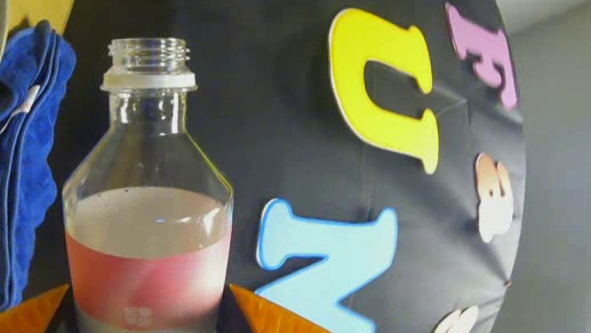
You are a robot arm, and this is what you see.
**How far is pixel column 114, row 227 from me, looking through this camera (m)? Leave out the unit.**
0.091

**How far is pixel column 372, row 52 from me, looking through this camera (m)? Leave out the unit.**
0.733

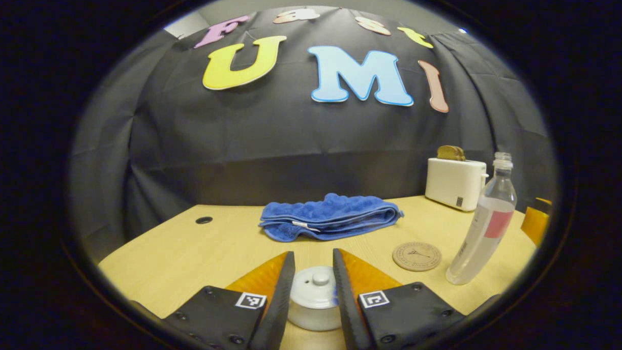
**How far is pixel column 258, row 235 from me, looking through this camera (m)? Leave out the unit.**
0.351

**How far is pixel column 280, row 227 from me, looking through this camera (m)? Leave out the unit.**
0.344

